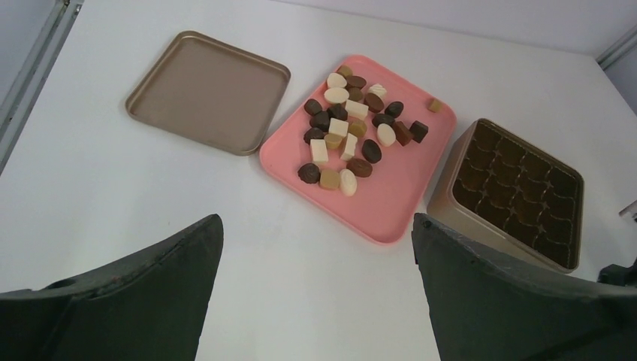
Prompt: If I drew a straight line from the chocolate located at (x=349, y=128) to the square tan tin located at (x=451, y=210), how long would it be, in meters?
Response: 0.182 m

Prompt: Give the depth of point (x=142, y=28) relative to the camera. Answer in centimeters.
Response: 50.3 cm

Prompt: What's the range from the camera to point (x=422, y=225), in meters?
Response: 0.133 m

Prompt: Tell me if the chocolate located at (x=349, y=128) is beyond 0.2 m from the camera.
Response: Yes

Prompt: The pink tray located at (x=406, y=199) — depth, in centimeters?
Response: 45.5 cm

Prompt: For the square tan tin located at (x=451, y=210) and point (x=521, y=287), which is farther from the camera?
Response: The square tan tin located at (x=451, y=210)

